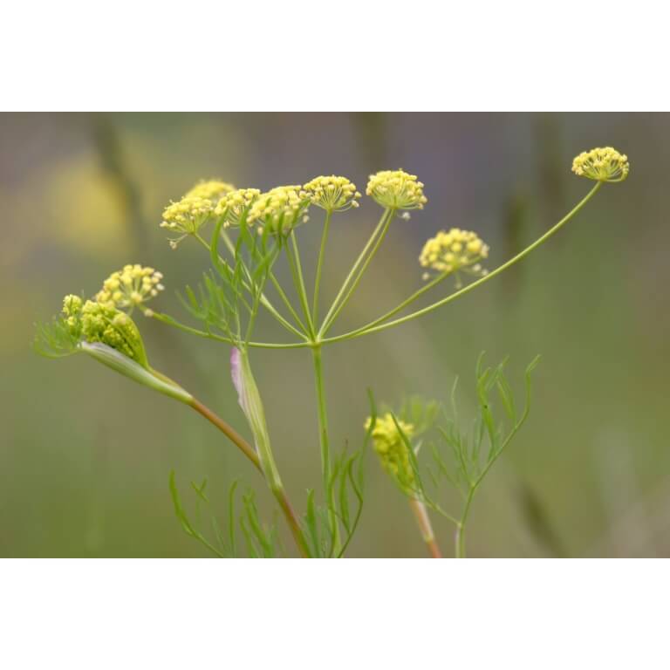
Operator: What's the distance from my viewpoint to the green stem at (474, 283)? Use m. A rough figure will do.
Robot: 0.24 metres.
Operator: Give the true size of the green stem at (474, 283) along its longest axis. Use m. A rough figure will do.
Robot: 0.07 metres.
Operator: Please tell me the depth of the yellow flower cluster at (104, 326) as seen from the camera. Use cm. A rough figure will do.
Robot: 24 centimetres.
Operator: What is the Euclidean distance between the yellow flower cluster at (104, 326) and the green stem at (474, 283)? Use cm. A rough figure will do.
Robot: 8 centimetres.
